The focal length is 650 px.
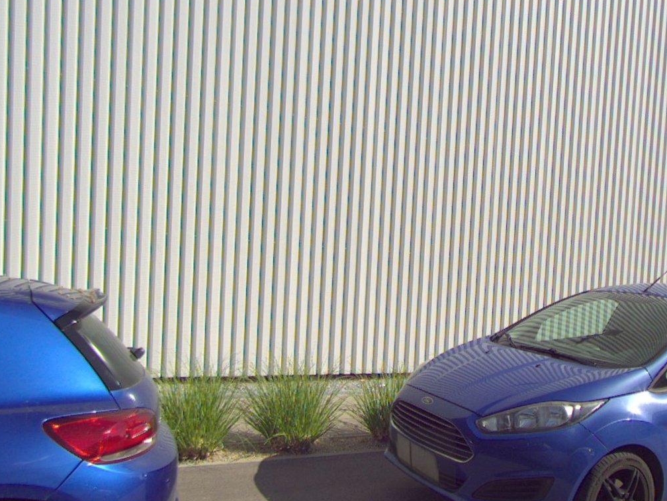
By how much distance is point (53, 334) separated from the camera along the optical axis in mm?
2476

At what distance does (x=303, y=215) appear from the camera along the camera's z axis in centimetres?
765

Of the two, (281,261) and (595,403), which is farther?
(281,261)

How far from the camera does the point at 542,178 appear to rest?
29.8 ft

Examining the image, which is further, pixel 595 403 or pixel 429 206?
pixel 429 206

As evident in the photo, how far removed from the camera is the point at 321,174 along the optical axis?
778cm

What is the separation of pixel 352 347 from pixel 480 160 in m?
2.96

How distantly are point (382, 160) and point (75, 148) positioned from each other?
342cm

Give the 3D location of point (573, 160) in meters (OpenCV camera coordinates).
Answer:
(3.48, -1.25, 9.35)

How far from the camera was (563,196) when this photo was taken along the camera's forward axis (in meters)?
9.29

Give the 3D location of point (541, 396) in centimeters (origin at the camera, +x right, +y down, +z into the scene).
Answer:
(113, 76, 342)

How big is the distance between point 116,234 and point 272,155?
1.86 meters

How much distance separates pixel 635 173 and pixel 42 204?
26.7 feet

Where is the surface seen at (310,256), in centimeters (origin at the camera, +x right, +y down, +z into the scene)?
(-27, 7, 769)

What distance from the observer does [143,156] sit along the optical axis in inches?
274

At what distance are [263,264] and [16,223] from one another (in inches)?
97.5

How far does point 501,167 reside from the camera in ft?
28.9

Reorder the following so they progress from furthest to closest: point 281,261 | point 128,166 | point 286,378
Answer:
point 281,261, point 128,166, point 286,378

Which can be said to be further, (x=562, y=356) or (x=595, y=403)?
(x=562, y=356)

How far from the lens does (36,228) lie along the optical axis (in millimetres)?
6571

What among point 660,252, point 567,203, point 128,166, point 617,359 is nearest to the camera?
point 617,359

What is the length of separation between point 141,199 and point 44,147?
3.22ft

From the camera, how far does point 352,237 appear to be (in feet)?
26.0
